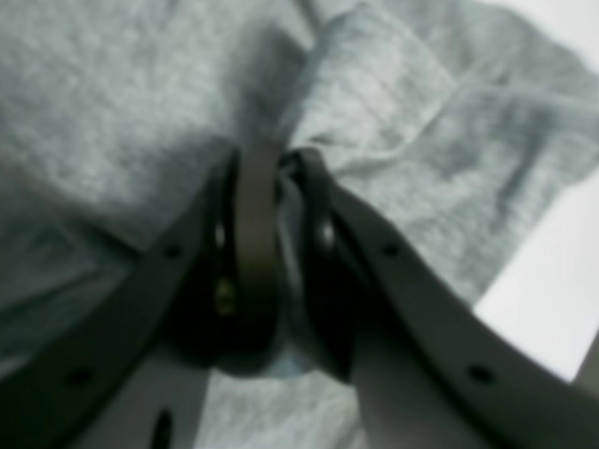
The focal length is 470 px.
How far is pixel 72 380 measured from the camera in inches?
2.28

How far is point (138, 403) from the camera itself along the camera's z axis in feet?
0.206

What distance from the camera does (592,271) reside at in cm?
26.1

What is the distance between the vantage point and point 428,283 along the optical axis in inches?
3.01

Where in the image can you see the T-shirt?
[369,85]

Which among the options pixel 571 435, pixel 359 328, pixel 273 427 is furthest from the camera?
pixel 273 427

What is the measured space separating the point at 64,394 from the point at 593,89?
0.245 meters

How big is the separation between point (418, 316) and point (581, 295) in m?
0.237

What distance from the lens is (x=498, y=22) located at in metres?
0.188

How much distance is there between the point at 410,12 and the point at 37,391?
17.2 cm

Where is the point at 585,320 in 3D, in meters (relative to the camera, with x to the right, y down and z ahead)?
(0.159, 0.053, 0.269)

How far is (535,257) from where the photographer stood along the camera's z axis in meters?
0.239

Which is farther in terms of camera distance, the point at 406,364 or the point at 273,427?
the point at 273,427

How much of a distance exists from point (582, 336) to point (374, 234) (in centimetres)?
24.1

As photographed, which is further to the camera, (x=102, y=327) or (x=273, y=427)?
(x=273, y=427)

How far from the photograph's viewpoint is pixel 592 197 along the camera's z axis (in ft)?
0.806

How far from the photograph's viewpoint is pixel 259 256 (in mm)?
91

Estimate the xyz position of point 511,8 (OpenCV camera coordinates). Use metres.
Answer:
(0.086, -0.088, 0.190)
